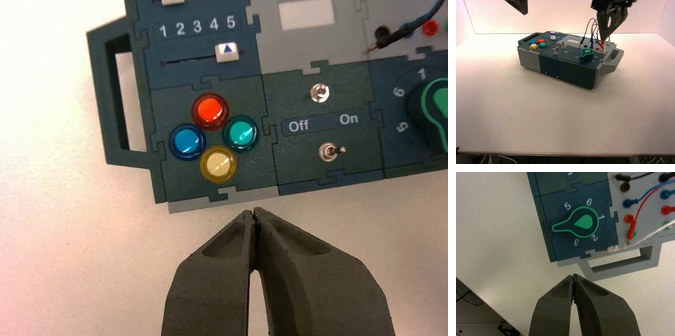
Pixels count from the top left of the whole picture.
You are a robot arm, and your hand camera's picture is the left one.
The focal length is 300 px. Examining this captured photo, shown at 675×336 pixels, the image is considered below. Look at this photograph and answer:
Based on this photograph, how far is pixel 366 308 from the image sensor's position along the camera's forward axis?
6.8cm

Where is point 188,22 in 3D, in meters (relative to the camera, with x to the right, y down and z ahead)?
(-0.031, -0.128, 0.266)

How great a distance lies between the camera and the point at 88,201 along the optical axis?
35.3cm

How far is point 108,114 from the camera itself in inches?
10.50

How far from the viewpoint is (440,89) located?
25.0 cm

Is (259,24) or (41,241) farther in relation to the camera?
(41,241)

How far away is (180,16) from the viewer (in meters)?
0.266

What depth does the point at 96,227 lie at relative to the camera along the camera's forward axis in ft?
1.161

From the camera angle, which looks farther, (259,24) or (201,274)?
(259,24)

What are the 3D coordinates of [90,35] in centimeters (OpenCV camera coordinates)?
(-11.5, -11.5, 26.5)

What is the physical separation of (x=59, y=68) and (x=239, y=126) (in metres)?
0.234

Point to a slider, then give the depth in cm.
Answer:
[225, 51], 25.4 cm

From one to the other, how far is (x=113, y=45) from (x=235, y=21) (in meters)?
0.112

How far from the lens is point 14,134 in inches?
13.77

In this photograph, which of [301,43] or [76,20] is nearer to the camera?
[301,43]

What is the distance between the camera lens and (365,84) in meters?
0.270

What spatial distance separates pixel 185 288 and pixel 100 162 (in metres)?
0.313

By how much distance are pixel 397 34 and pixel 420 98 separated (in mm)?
58

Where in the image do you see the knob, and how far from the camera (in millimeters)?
(443, 105), 250 millimeters
